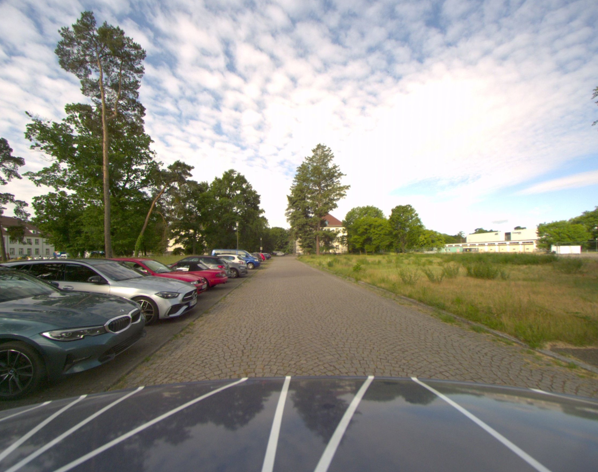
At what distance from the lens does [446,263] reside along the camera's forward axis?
24.3 meters

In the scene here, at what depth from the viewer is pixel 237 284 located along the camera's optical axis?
515 inches

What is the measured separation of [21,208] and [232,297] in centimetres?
5520

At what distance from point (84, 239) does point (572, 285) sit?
77926 mm

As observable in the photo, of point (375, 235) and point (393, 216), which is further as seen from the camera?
point (375, 235)

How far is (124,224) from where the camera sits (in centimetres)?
4188

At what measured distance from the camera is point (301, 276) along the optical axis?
52.4ft

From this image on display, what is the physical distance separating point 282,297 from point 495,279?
9.78 meters

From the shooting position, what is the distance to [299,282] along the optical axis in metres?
13.1

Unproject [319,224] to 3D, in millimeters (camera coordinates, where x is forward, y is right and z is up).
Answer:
(65190, 5394, 2812)

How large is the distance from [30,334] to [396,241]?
2305 inches

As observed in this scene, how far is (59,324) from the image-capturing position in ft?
9.34

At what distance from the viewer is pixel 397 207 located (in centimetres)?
5546

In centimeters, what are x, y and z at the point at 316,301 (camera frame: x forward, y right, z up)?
(802, 58, -218)

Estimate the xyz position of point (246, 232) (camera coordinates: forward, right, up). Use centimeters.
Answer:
(7277, -1577, 95)

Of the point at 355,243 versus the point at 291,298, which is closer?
the point at 291,298

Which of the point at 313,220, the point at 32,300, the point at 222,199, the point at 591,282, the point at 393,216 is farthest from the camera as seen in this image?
the point at 222,199

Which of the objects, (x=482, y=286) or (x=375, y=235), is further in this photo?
(x=375, y=235)

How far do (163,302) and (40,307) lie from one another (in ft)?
6.79

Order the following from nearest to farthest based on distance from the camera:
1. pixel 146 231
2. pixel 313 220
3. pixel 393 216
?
pixel 146 231, pixel 393 216, pixel 313 220

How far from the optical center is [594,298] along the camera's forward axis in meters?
7.15

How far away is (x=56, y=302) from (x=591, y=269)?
21411 mm

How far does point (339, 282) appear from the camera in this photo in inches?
528
